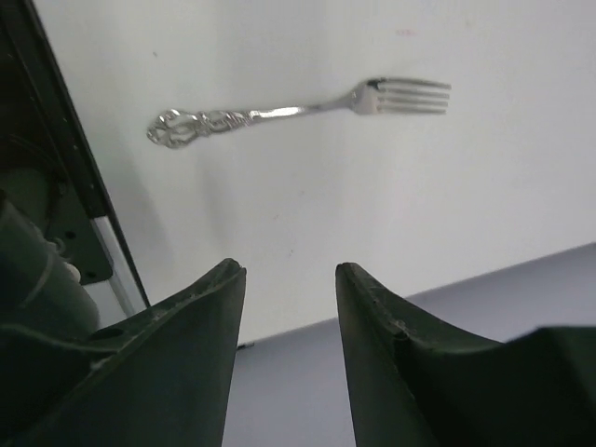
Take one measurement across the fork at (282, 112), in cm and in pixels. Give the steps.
Actual span ~ 21.4 cm
Opposite edges: (147, 130), (444, 91)
Span in the image = sqrt((444 - 147)**2 + (130 - 91)**2) = 300 px
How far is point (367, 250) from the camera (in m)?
0.363
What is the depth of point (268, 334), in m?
0.404
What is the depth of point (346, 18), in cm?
22.2
